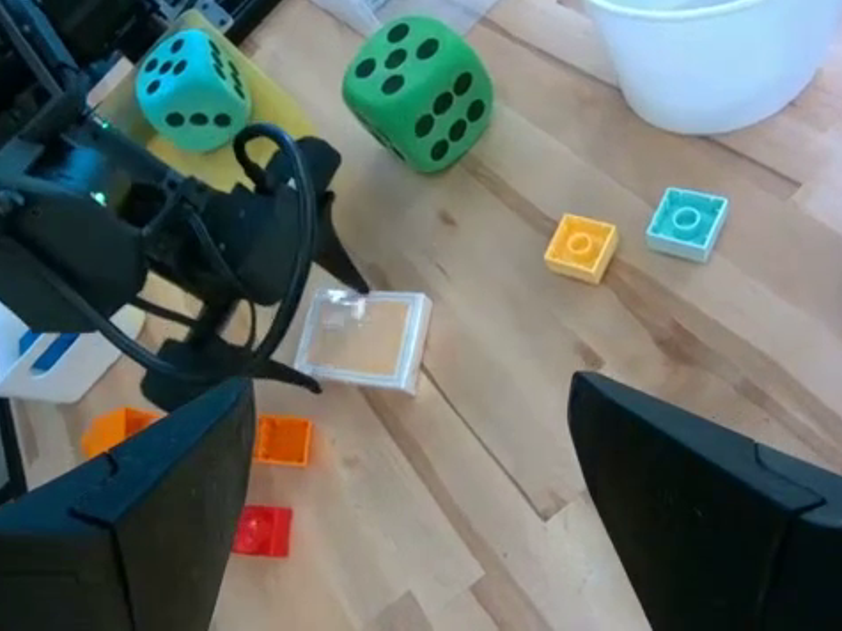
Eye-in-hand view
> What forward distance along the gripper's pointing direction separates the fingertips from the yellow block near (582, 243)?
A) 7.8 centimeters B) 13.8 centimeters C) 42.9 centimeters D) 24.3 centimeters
D) 24.3 centimeters
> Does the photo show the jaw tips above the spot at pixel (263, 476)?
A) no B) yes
B) yes
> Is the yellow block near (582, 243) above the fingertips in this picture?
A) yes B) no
A) yes
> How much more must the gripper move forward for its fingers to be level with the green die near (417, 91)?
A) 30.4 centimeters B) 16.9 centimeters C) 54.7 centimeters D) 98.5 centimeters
A) 30.4 centimeters
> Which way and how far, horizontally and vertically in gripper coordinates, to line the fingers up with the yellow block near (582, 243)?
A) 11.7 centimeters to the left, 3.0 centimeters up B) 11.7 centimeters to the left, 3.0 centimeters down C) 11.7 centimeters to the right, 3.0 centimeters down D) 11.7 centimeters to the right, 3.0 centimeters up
C) 11.7 centimeters to the right, 3.0 centimeters down
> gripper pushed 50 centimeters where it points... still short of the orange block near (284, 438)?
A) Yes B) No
B) No
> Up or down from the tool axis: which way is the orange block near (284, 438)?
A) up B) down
B) down
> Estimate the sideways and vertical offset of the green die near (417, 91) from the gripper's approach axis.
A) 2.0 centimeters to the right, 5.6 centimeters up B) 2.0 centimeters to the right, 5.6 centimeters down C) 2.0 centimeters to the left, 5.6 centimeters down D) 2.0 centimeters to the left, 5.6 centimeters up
A) 2.0 centimeters to the right, 5.6 centimeters up
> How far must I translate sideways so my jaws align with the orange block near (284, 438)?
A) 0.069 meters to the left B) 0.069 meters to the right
A) 0.069 meters to the left
